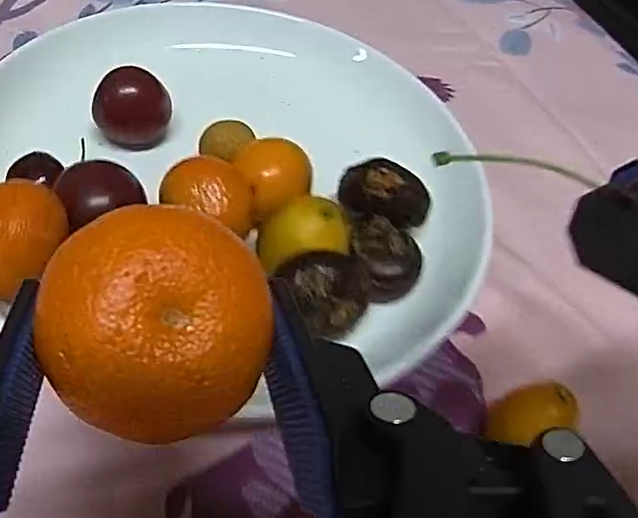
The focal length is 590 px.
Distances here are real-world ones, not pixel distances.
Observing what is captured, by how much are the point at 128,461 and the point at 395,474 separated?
148 millimetres

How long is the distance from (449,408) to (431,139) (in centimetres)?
14.0

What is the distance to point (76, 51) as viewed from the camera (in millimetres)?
291

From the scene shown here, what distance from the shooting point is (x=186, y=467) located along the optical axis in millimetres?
201

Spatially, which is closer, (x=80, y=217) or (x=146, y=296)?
(x=146, y=296)

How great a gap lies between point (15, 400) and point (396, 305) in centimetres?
18.6

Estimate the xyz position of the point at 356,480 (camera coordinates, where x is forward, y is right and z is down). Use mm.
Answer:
(78, 7, 30)

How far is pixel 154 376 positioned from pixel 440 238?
203 millimetres

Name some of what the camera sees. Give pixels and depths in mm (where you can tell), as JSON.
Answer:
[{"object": "large round orange mandarin", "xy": [153, 321], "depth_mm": 93}, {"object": "round white ceramic plate", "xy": [391, 58]}]

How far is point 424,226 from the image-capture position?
0.287 meters

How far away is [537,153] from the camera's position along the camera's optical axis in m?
0.354

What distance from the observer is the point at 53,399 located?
0.201 meters

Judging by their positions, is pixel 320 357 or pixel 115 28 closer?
pixel 320 357

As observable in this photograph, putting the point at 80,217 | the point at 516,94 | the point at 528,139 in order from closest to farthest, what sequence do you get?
the point at 80,217
the point at 528,139
the point at 516,94

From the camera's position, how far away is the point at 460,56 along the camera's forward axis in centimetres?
40.5

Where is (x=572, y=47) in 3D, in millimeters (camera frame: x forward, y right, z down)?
(434, 218, -157)

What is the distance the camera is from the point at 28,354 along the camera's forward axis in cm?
9.4

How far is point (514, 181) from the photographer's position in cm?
33.4
